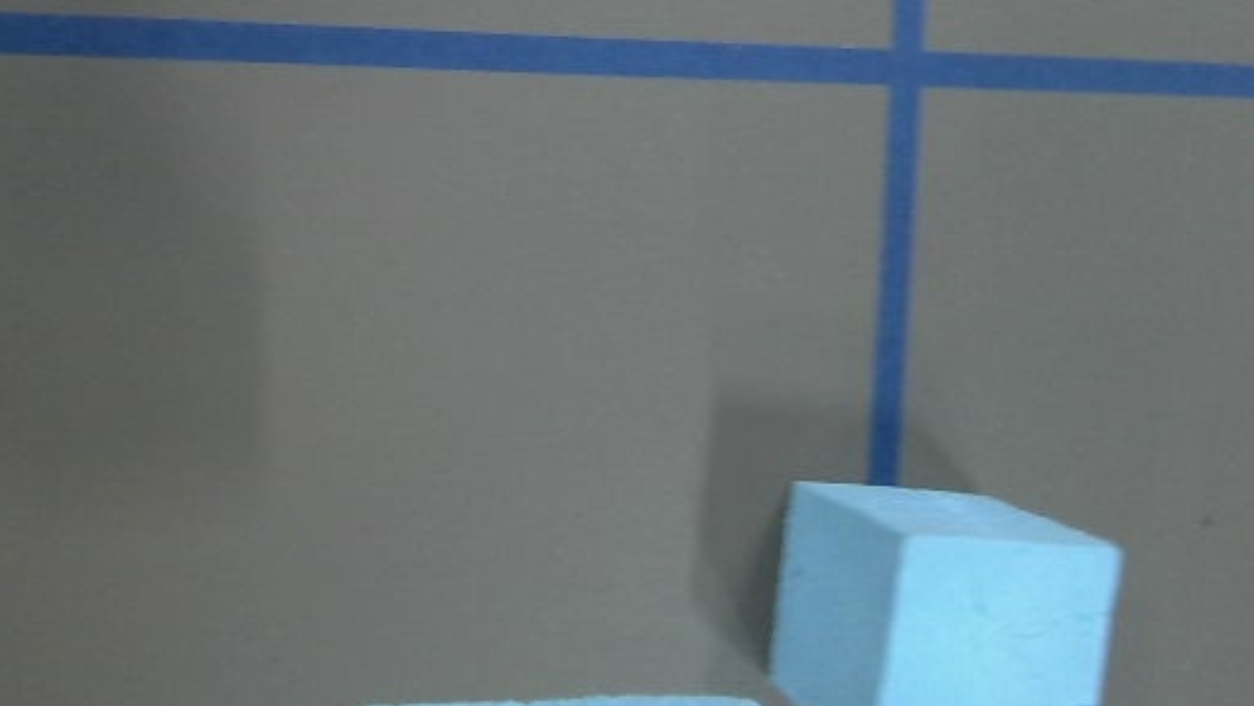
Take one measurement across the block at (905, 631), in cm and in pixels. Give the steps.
True span: about 8.1 cm
Edges: (777, 617), (1104, 653)
Span in the image = sqrt((1104 - 777)^2 + (653 - 617)^2) = 329 px
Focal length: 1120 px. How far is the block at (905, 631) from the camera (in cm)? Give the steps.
Depth = focal length * true span / span in the image = 1120 * 8.1 / 329 = 27.6 cm
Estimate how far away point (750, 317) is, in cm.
32.2
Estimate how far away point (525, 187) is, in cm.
30.7
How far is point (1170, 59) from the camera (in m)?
0.337
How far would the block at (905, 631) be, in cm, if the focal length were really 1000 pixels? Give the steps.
Depth = focal length * true span / span in the image = 1000 * 8.1 / 329 = 24.6 cm
